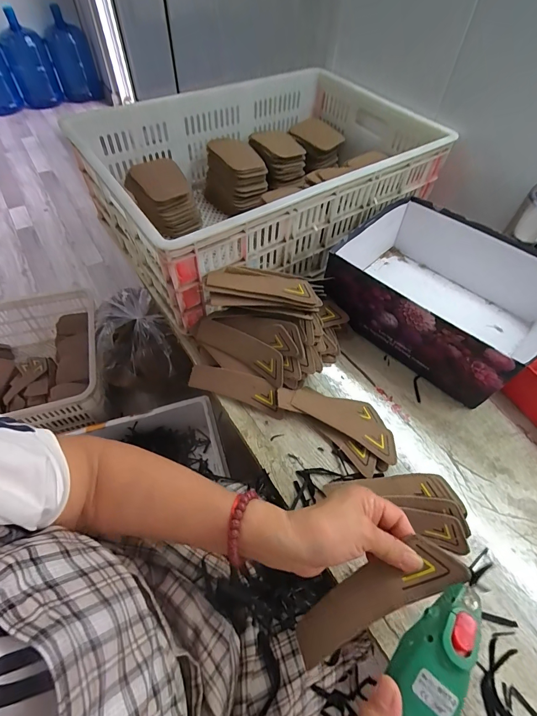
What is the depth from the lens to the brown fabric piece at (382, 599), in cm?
28.8
